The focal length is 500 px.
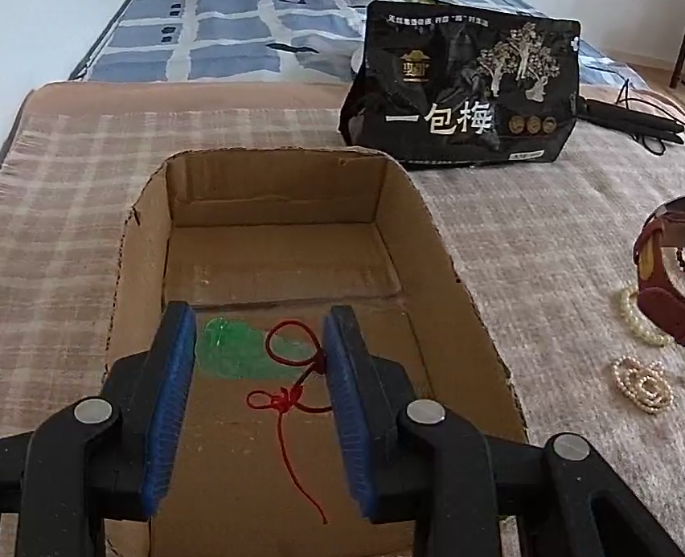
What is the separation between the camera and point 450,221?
0.399 metres

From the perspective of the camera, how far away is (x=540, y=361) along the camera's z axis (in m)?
0.309

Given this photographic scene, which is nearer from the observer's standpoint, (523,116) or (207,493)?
(207,493)

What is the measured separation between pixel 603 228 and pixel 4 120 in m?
0.593

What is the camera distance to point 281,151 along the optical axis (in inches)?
12.90

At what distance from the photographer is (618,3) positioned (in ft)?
5.431

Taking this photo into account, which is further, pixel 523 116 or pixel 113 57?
pixel 113 57

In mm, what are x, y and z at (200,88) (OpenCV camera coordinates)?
(-158, -214, 513)

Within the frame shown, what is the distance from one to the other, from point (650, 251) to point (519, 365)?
154 mm

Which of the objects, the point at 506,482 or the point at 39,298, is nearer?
the point at 506,482

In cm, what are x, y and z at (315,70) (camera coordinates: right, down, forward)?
(-3.0, -26.7, 60.1)

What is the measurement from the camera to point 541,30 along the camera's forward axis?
0.395 metres

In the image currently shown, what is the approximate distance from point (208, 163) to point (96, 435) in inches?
10.94

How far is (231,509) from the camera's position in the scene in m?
0.216

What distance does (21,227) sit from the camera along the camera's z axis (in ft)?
1.067

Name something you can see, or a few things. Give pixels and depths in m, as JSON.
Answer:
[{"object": "cardboard box", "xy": [446, 264], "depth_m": 0.275}, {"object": "green pendant", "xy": [233, 346], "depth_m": 0.284}]

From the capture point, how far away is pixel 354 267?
1.118 ft

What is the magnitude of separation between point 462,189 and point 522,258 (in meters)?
0.094
